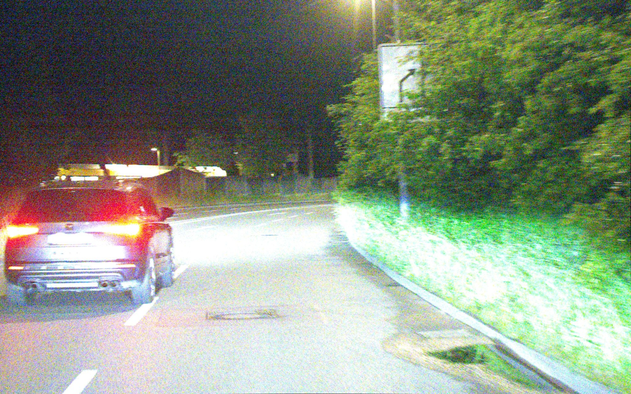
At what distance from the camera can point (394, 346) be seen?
10357 mm

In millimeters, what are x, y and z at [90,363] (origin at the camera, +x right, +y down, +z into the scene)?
(-1920, 1464, 9707)

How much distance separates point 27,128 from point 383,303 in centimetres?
4247

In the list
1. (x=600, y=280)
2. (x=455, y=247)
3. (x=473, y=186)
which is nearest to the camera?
(x=600, y=280)

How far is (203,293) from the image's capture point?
15.7m

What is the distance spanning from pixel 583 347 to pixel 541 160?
7.71 m

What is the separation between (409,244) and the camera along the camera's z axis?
59.5 feet

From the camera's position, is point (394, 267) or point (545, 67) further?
point (394, 267)

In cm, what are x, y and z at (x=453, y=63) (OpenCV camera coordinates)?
(231, -213, 1864)

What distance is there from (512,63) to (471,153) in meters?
1.72

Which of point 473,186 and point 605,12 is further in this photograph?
point 473,186

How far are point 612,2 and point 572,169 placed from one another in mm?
1981

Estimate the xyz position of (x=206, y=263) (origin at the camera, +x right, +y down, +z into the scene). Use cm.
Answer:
(-204, 134, 2155)

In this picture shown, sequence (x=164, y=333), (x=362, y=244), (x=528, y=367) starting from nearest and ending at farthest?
1. (x=528, y=367)
2. (x=164, y=333)
3. (x=362, y=244)

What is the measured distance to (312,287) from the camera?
648 inches

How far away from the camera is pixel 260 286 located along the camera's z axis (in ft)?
54.7

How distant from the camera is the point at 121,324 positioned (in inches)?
488

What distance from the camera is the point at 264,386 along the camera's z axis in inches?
335

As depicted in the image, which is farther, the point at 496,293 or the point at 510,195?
the point at 510,195

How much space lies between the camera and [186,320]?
1274cm

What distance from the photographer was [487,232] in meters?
16.5

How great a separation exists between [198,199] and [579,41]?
210 feet

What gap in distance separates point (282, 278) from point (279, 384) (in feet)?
31.8
